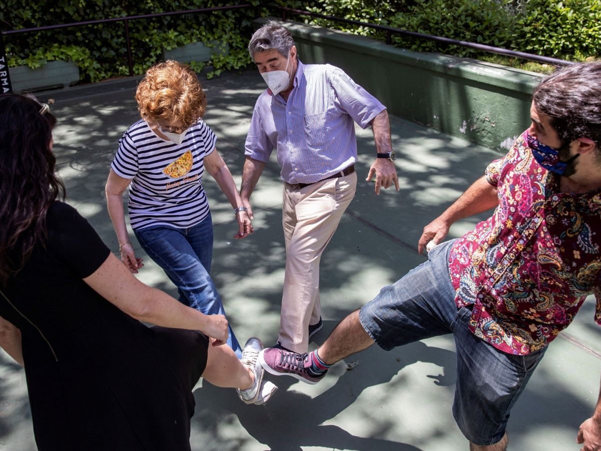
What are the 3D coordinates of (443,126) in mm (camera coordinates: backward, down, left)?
(-6443, -1009, -1463)

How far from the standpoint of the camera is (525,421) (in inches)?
115

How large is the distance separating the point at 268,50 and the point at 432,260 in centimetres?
137

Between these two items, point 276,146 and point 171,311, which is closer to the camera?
point 171,311

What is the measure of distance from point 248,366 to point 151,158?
1.06 meters

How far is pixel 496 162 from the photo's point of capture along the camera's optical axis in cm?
239

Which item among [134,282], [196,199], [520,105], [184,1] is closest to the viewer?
[134,282]

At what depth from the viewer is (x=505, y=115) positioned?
5.80m

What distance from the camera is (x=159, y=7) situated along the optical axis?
8983mm

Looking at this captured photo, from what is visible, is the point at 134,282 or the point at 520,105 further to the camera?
the point at 520,105

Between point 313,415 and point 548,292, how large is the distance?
1413 mm

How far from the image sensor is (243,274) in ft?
13.7

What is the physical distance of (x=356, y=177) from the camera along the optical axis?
3.33 m

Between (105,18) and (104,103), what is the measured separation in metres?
1.65

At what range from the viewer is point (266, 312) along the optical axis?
3801mm

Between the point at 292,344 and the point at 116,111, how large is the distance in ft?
16.8

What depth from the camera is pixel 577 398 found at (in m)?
3.04

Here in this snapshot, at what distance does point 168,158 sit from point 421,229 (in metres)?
2.32

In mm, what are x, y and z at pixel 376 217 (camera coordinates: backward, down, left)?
(-4853, -63, -582)

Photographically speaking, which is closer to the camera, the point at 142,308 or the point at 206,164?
the point at 142,308

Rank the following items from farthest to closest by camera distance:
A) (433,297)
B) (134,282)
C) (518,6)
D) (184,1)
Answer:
1. (184,1)
2. (518,6)
3. (433,297)
4. (134,282)

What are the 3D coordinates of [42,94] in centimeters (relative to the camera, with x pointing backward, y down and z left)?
(-796, -163, 321)

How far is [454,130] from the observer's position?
6352 mm
